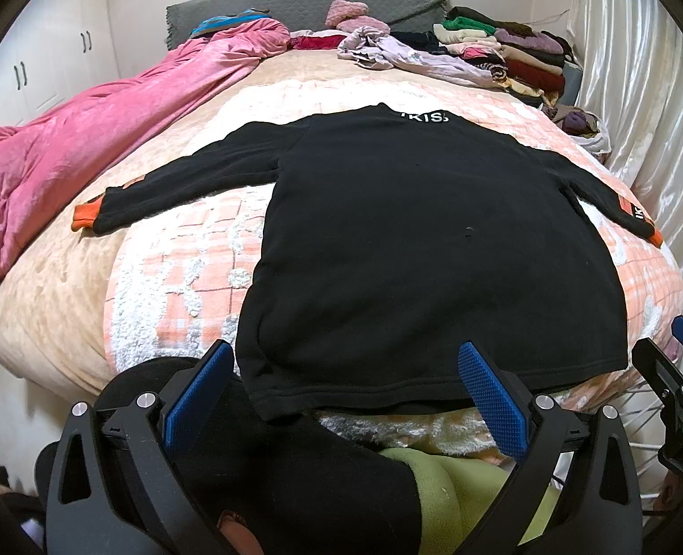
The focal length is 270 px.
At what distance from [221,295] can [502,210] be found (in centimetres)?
28.9

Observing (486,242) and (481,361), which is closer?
(481,361)

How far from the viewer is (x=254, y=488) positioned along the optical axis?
0.106 meters

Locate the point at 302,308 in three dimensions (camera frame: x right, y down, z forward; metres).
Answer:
(-0.028, 0.022, 0.192)

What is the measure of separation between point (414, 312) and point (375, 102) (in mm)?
481

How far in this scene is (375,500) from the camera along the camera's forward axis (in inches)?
4.29

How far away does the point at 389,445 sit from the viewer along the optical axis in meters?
0.213

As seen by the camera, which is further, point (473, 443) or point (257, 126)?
point (257, 126)

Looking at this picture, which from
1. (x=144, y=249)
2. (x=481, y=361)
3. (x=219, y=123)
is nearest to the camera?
(x=481, y=361)

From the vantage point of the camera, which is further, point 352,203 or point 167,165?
point 167,165

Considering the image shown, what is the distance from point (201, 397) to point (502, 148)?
492 mm

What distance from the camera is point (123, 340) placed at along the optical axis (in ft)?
0.622

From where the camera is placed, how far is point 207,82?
22.91 inches

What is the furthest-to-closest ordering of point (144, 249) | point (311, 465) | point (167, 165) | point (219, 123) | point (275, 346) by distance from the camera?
point (219, 123) > point (167, 165) > point (144, 249) > point (275, 346) > point (311, 465)

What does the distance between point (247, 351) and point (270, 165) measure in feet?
0.734

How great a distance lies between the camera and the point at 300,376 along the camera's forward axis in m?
0.179

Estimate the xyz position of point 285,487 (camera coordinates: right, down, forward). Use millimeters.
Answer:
(-30, 111, 111)

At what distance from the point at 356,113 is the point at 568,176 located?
375mm

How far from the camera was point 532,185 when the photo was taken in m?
0.295

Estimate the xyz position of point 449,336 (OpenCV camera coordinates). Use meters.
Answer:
(0.079, 0.044, 0.189)

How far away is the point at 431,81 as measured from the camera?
0.702 meters

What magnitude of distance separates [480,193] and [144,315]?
0.370 metres

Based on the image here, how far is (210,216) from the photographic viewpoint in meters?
0.257
